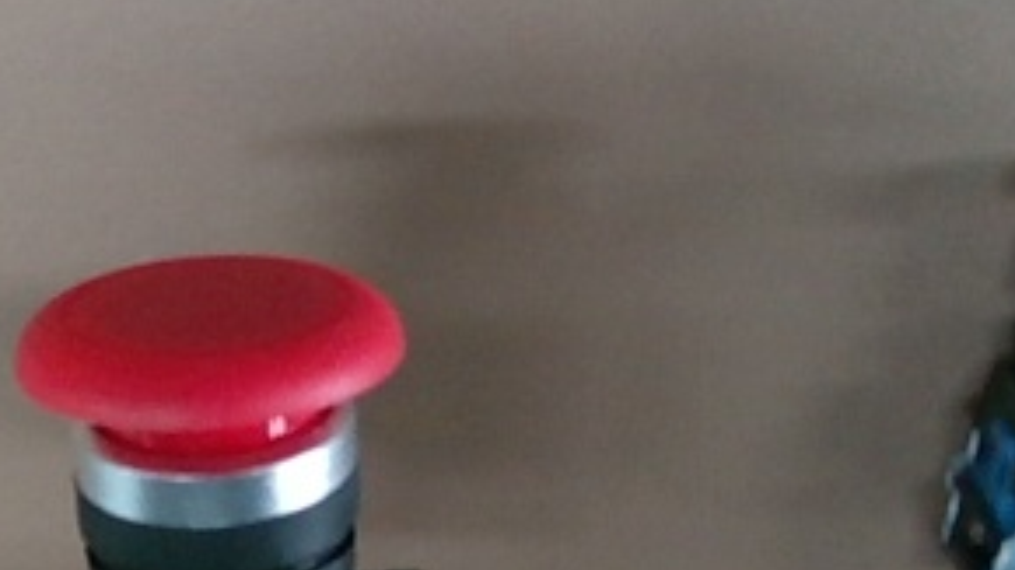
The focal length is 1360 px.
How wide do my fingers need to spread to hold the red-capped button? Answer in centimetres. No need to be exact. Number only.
4
